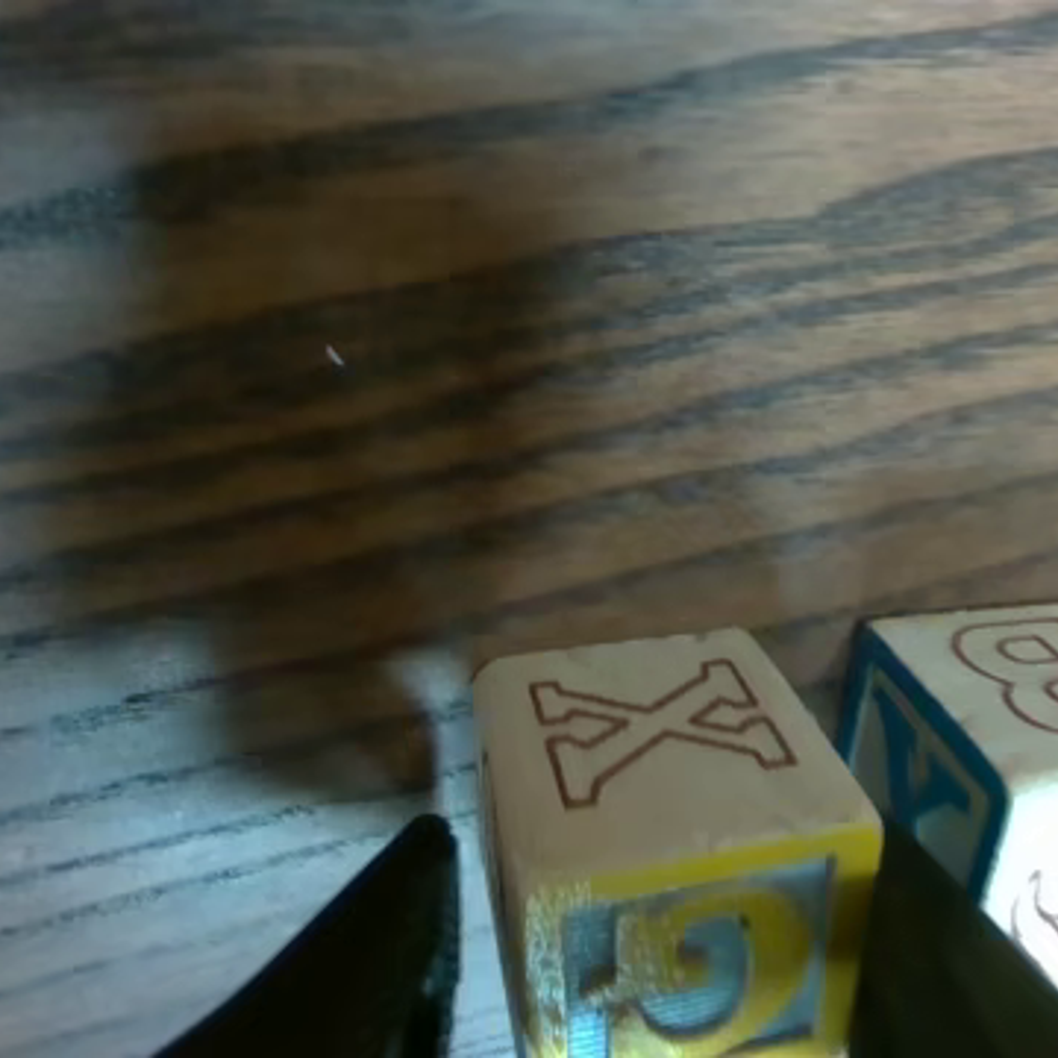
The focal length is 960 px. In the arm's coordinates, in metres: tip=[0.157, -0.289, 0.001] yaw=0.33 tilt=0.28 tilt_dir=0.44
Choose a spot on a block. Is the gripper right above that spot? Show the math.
Block: at (680, 818)
Spot straight below the gripper: (631, 868)
Offset right in the picture ≈ 0.001 m
Offset up in the picture ≈ 0.016 m
Picture right, in the arm's axes = (cos(yaw), sin(yaw)) = (cos(0.33), sin(0.33)) = (0.946, 0.324)
Picture up, in the arm's axes = (-sin(yaw), cos(yaw)) = (-0.324, 0.946)
Move = offset right × picture right + offset up × picture up = 0.001 × (0.946, 0.324) + 0.016 × (-0.324, 0.946) = (-0.004, 0.015) m
New position = tip + move = (0.157, -0.289) + (-0.004, 0.015) = (0.153, -0.274) m
Distance to move = √((-0.004)² + 0.015²) = 0.016 m
Lined up (within 0.02 m)? 0.016 < 0.02, so yes
